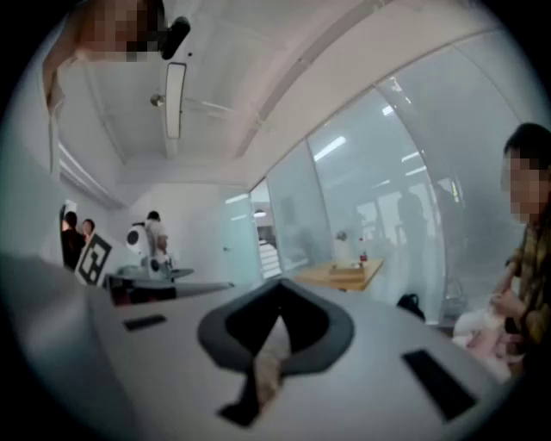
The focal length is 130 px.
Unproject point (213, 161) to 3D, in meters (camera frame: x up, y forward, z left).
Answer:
(1.459, 3.005, 1.662)

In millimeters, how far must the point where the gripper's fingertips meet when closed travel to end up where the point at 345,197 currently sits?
1377

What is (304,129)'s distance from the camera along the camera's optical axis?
161.4 centimetres

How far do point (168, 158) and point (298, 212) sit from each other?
3.187m

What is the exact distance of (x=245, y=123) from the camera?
229.2cm

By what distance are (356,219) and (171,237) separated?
2.943 meters

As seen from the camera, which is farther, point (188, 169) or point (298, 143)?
point (188, 169)

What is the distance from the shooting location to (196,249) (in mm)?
2213

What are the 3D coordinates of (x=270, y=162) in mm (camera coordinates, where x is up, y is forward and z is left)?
(1043, 2323, 140)

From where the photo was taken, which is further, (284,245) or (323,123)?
(284,245)

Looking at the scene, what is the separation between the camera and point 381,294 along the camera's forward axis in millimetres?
930

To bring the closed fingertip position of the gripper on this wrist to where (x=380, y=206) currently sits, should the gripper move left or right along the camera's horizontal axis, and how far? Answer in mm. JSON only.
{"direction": "right", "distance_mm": 910}

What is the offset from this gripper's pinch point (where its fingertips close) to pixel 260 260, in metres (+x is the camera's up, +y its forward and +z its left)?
(-0.907, 2.711, 0.392)

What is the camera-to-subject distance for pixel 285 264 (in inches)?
83.53

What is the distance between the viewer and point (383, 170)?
92.1cm

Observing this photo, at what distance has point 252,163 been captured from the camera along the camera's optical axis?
2.936 meters

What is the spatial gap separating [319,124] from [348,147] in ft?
1.734

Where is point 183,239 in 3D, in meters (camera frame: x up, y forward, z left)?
(-0.404, 2.146, 1.802)

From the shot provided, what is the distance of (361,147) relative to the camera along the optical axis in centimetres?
106.3

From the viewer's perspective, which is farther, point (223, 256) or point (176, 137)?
point (223, 256)

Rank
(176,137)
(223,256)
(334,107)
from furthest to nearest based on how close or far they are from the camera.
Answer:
(223,256) > (176,137) > (334,107)

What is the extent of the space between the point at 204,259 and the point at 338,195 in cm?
249.0

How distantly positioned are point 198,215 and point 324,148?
2535 mm

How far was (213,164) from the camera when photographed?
9.713 feet

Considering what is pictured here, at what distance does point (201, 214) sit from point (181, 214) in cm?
40.2

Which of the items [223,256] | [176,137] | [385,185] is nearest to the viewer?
[385,185]

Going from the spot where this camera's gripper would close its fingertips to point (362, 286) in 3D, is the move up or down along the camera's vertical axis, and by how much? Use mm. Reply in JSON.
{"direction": "down", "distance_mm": 332}
